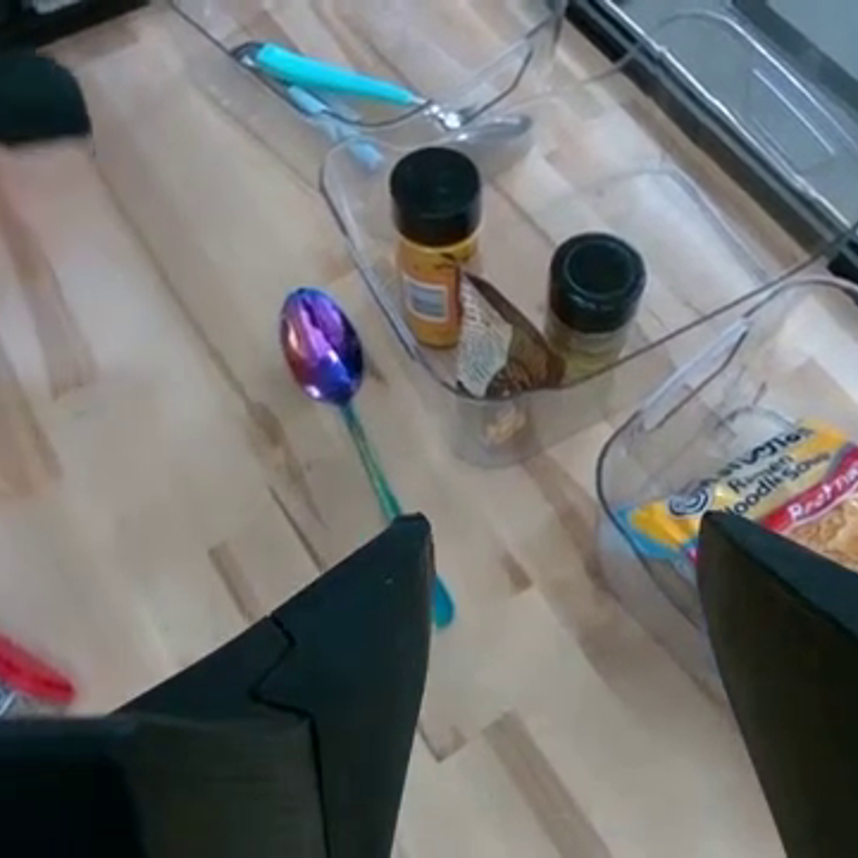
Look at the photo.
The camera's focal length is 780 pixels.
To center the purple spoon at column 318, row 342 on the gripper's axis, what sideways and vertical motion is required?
Left: 11.7 cm, then down: 5.4 cm.
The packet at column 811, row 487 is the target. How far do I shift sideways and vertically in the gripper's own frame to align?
Right: 12.9 cm, then down: 9.9 cm.
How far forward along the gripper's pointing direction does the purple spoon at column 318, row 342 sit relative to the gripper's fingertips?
32.2 cm.
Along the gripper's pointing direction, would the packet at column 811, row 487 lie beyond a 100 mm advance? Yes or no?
Yes.
